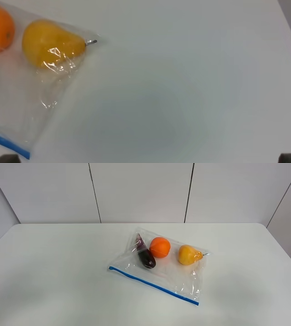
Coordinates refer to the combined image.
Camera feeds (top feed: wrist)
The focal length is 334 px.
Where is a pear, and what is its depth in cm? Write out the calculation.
Location: (48, 43)
Edges: (23, 51), (71, 33)
Apparent span = √((71 - 23)² + (51 - 33)²) = 51 px
Real span ≈ 7.7 cm
Distance = focal length · real span / apparent span = 334 · 7.7 / 51 = 50.4 cm
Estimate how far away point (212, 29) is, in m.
0.567
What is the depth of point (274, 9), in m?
0.602
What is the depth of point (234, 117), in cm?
45.1
